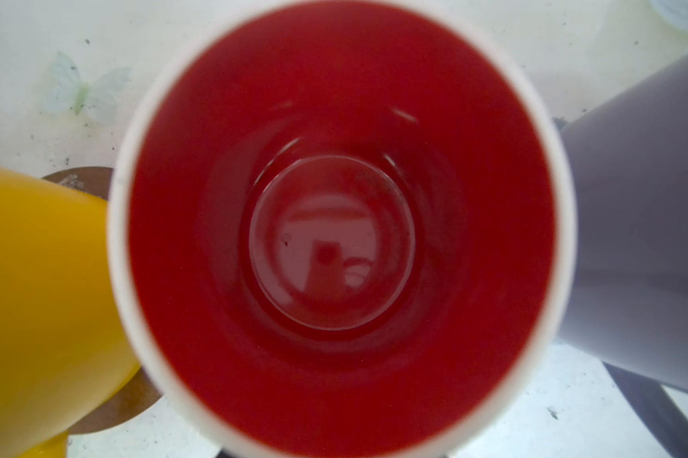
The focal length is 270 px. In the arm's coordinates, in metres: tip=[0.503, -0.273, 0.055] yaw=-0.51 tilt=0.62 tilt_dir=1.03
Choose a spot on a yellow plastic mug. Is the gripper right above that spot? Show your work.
Yellow plastic mug: pixel (47, 358)
Going straight down, the gripper lands at: (327, 354)
Error right in the picture ≈ -0.066 m
Error up in the picture ≈ 0.018 m
Picture right, in the arm's axes = (cos(yaw), sin(yaw)) = (cos(-0.51), sin(-0.51)) = (0.873, -0.488)
Picture up, in the arm's axes = (-sin(yaw), cos(yaw)) = (0.488, 0.873)
Move = error right * picture right + error up * picture up = -0.066 * (0.873, -0.488) + 0.018 * (0.488, 0.873) = (-0.049, 0.048) m
Target = tip + move = (0.503, -0.273) + (-0.049, 0.048) = (0.454, -0.225) m
Distance to move = sqrt((-0.049)^2 + 0.048^2) = 0.069 m
Lined up (within 0.02 m)? 0.069 >= 0.02, so no
